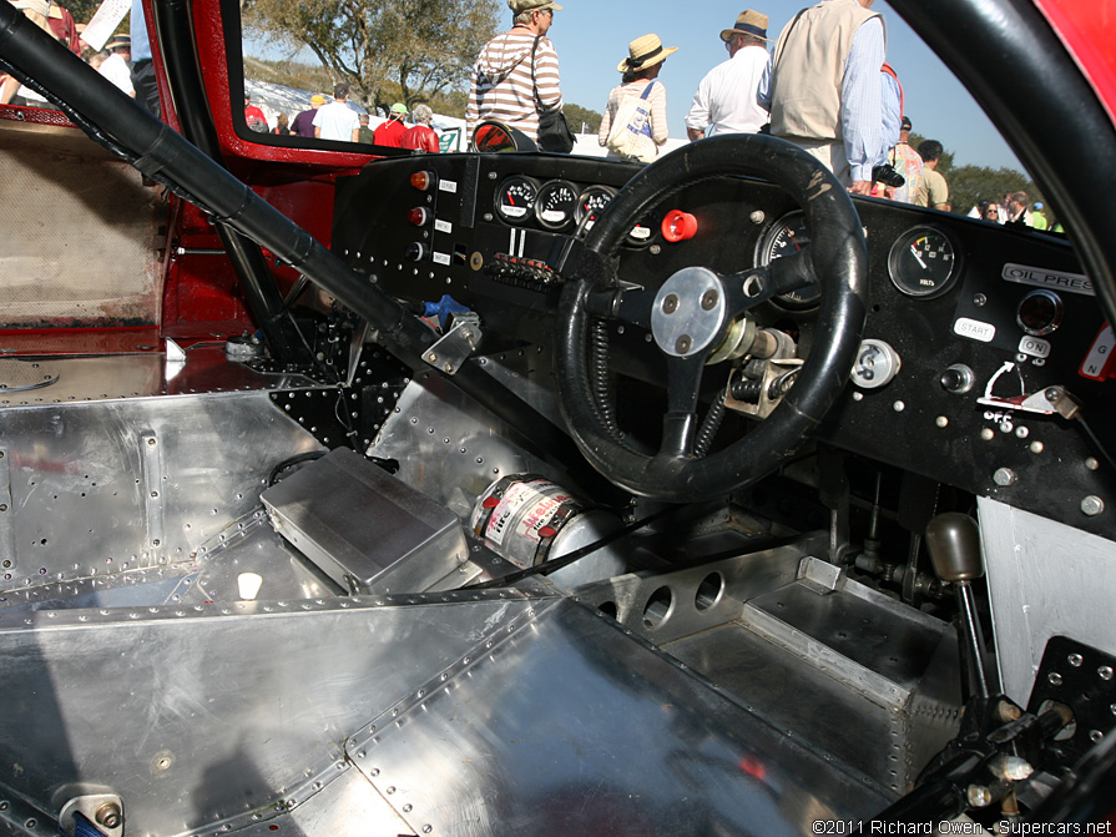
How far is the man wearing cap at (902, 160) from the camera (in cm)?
292.0
